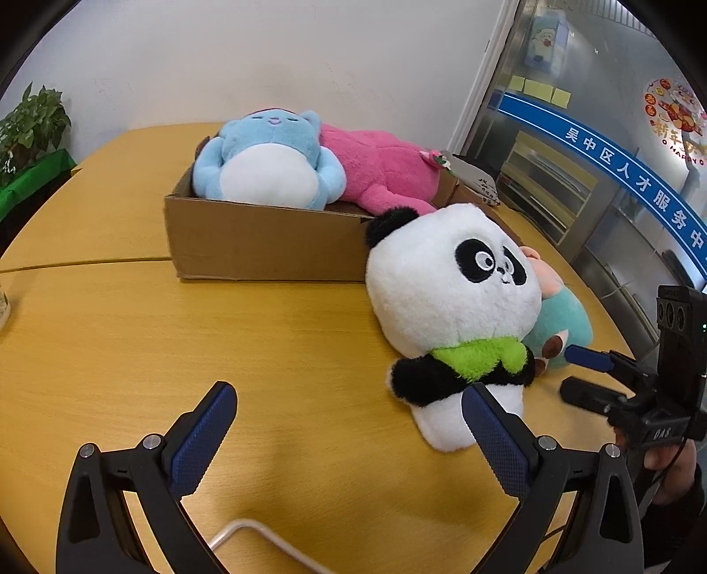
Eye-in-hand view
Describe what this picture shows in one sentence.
A gripper reaches over a wooden table where a panda plush sits in front of an open cardboard box holding blue and pink plush toys, while another hand-held gripper is visible on the right.

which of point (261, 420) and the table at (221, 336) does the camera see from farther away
table at (221, 336)

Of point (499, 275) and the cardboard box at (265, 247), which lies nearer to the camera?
point (499, 275)

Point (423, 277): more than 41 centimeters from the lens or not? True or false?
false

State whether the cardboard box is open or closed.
open

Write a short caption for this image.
Gripper facing plush toys on a table

